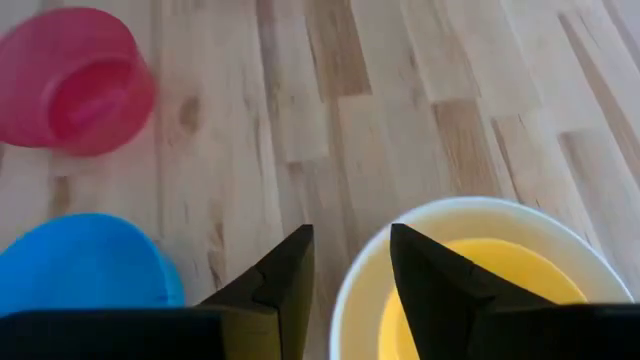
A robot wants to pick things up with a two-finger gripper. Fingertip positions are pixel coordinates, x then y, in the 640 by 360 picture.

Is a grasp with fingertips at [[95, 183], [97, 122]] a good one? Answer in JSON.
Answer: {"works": true}

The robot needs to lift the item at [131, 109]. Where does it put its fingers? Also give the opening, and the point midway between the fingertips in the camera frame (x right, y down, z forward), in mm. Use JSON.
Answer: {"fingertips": [[118, 99], [161, 142]], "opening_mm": 57, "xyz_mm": [-148, -49, 255]}

